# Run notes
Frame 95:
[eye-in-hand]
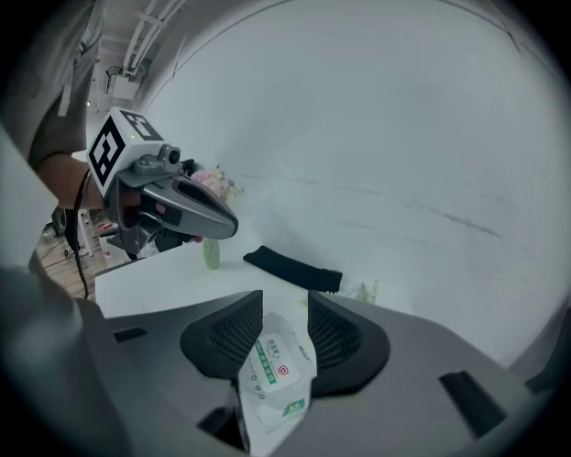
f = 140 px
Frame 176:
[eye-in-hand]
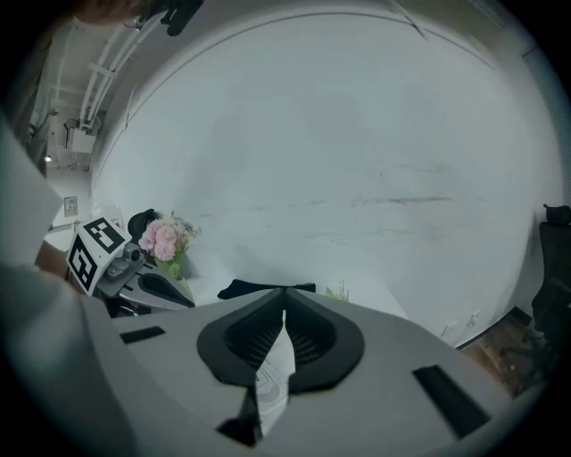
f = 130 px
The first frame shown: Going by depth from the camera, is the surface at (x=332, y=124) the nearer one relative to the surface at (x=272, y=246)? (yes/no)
yes
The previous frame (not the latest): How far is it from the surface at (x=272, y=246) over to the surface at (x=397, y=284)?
The distance is about 480 millimeters.
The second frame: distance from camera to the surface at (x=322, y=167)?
Estimated at 389 millimeters.
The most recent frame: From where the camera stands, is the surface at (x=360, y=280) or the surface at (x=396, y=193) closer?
The closer one is the surface at (x=396, y=193).
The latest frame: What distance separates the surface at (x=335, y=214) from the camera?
It's about 405 millimeters away.
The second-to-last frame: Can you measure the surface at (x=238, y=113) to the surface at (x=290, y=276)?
Around 678 millimeters.
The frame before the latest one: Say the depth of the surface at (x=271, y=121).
It's 418 millimeters away.
